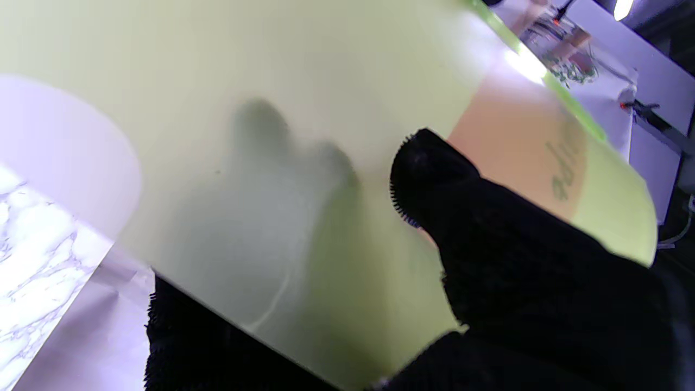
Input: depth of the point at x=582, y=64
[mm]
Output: about 1042 millimetres
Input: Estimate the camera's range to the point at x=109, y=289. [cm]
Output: about 48.4 centimetres
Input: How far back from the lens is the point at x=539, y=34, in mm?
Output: about 1032 millimetres
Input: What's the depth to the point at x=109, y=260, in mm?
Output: about 508 millimetres
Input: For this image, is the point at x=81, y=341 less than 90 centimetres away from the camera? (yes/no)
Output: yes
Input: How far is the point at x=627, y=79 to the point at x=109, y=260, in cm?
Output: about 164.0 centimetres
